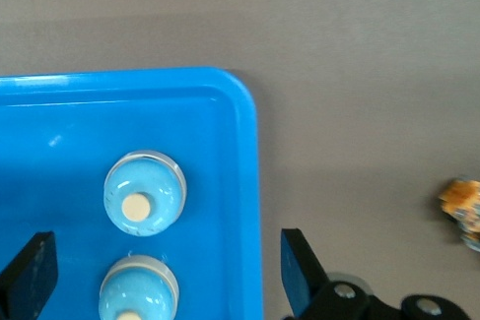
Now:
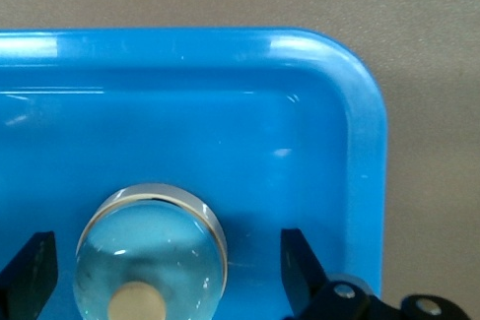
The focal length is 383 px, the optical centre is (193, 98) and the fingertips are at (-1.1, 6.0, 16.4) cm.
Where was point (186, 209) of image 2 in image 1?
[161, 161]
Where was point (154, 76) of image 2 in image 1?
[142, 92]
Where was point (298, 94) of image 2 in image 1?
[215, 99]
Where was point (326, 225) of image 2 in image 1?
[231, 171]
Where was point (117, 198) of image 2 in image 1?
[126, 157]
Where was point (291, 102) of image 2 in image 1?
[213, 104]
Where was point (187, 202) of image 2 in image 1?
[162, 158]
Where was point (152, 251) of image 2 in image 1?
[143, 180]
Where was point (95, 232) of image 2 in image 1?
[115, 172]
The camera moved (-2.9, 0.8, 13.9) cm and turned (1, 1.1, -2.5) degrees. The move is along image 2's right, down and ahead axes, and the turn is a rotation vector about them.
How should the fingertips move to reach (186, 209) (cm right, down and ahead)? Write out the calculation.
Same point in image 1: (161, 161)
Lens distortion: small
Without the rotation = (161, 161) rotated by (-1, -1.1, 2.5) degrees = (151, 166)
Parallax in y = 166 - 209 = -43 px
Pixels from centre = 166 - 98 = 68 px
Depth = (focal length * move down - pixels from centre * move ahead) / parallax = (383 * 0.8 - 68 * 13.9) / (-43) = (306.4 - 945.2) / (-43) = -638.8 / (-43) = 14.9 cm
Right of the camera = (x - centre x) * depth / focal length = (186 - 193) * 14.9 / 383 = -0.3 cm
Down from the camera = (y - centre y) * depth / focal length = (209 - 98) * 14.9 / 383 = 4.3 cm
From the fingertips = (right, down, depth) - fingertips = (-0.3, 4.3, 14.9) - (-1.1, 6.0, 16.4) = (0.8, -1.7, -1.5) cm
Would the fingertips close on that exact spot? maybe
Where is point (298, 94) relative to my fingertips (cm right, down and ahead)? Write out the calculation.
Same point in image 1: (215, 99)
Lens distortion: small
Without the rotation = (215, 99) rotated by (-1, -1.1, 2.5) degrees = (207, 106)
Parallax in x = 207 - 298 = -91 px
Pixels from centre = 207 - 193 = 14 px
Depth = (focal length * move right - pixels from centre * move ahead) / parallax = (383 * (-2.9) - 14 * 13.9) / (-91) = (-1110.7 - 194.6) / (-91) = -1305.3 / (-91) = 14.3 cm
Right of the camera = (x - centre x) * depth / focal length = (298 - 193) * 14.3 / 383 = 3.9 cm
Down from the camera = (y - centre y) * depth / focal length = (94 - 98) * 14.3 / 383 = -0.1 cm
From the fingertips = (right, down, depth) - fingertips = (3.9, -0.1, 14.3) - (-1.1, 6.0, 16.4) = (5.0, -6.1, -2.1) cm
Would the fingertips close on that exact spot? no
